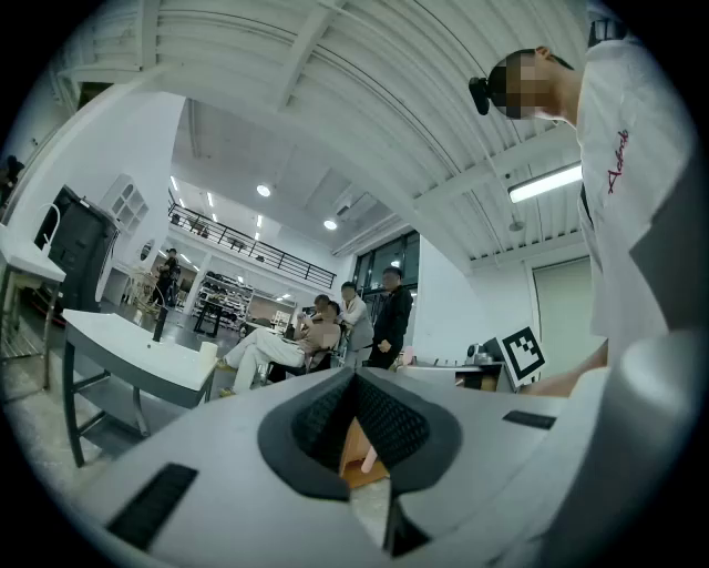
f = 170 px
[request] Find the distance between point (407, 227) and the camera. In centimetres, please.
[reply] 497
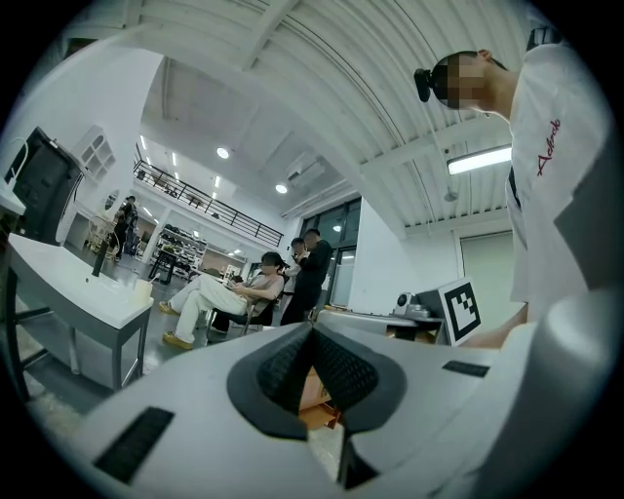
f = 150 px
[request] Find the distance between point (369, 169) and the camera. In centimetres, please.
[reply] 171
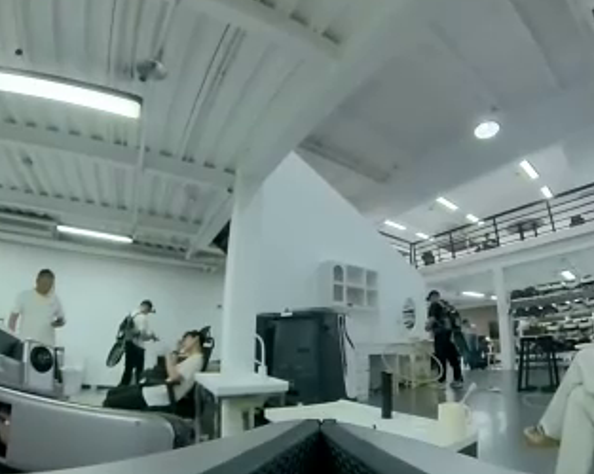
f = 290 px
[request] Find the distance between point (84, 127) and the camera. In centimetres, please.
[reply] 237
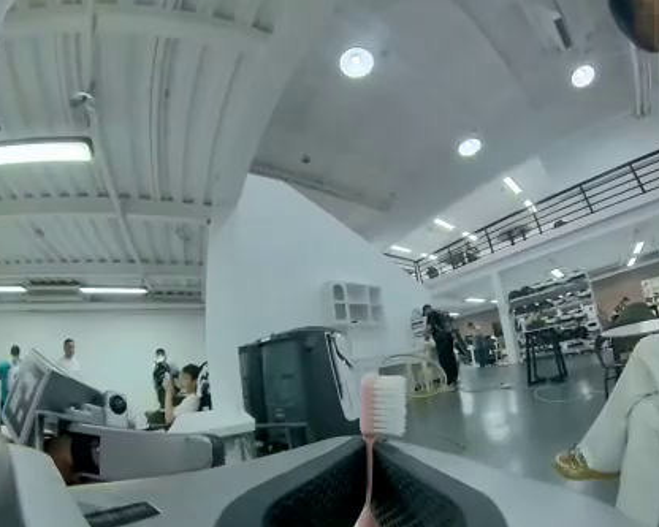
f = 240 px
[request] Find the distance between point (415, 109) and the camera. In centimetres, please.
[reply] 464
